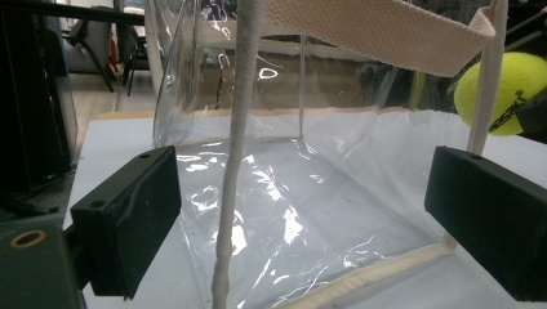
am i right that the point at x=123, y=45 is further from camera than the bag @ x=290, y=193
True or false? true
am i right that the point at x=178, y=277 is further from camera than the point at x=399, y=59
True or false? true
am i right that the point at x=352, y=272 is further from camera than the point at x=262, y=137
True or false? false
